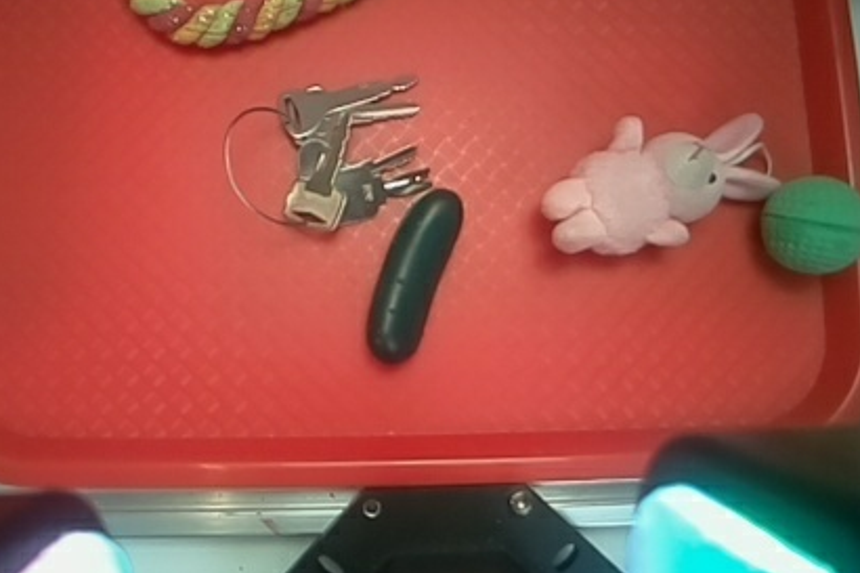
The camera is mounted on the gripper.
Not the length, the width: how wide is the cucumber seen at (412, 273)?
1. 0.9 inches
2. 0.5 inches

1

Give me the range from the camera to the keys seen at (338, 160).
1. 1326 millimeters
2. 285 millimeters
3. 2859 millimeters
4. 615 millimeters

2

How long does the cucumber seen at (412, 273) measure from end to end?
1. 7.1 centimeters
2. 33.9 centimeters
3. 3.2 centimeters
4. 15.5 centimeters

1

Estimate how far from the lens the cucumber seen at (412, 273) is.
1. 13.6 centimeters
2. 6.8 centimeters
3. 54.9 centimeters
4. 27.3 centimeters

4

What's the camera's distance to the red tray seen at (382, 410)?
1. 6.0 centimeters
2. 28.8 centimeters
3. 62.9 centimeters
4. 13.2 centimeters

2

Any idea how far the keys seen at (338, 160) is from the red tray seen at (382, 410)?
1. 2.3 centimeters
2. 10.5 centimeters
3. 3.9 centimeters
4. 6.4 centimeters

2

